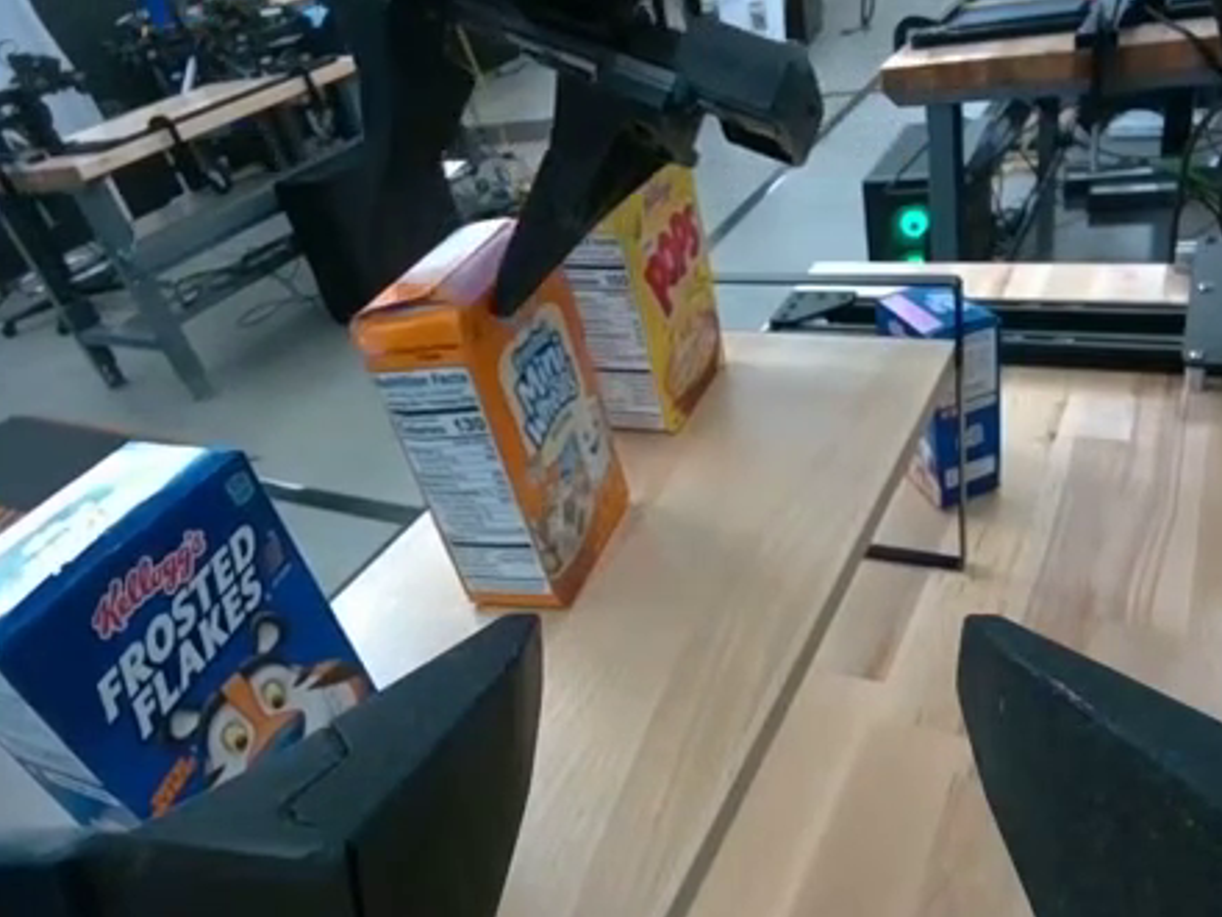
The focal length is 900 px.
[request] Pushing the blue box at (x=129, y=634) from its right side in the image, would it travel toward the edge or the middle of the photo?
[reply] the edge
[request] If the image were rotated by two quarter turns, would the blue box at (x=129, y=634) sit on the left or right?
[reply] right
